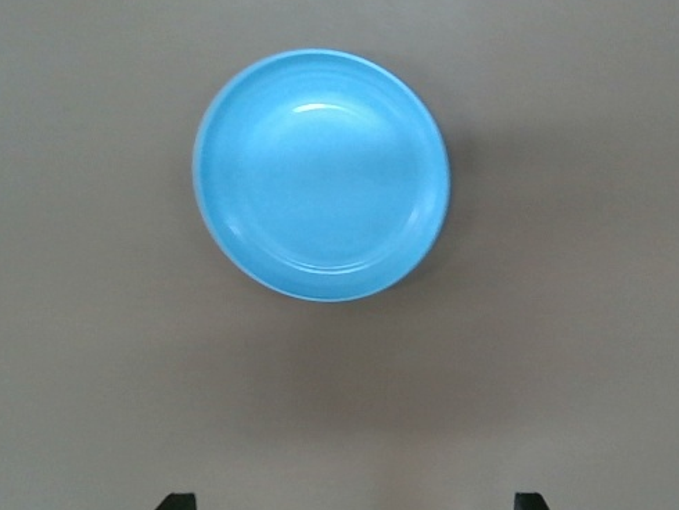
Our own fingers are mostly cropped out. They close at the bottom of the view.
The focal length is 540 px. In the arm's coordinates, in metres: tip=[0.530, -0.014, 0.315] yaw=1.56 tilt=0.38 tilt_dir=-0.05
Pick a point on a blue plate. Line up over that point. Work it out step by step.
Blue plate: at (320, 162)
Going straight down, the gripper lands at: (381, 205)
Offset right in the image ≈ -0.048 m
Offset up in the image ≈ 0.035 m
Image right, in the arm's axes = (cos(yaw), sin(yaw)) = (cos(1.56), sin(1.56)) = (0.011, 1.000)
Image up, in the arm's axes = (-sin(yaw), cos(yaw)) = (-1.000, 0.011)
Move = offset right × image right + offset up × image up = -0.048 × (0.011, 1.000) + 0.035 × (-1.000, 0.011) = (-0.036, -0.048) m
Target = tip + move = (0.530, -0.014) + (-0.036, -0.048) = (0.494, -0.062) m
Distance to move = √((-0.036)² + (-0.048)²) = 0.060 m
Lined up before moving (within 0.02 m)? 0.060 ≥ 0.02, so no
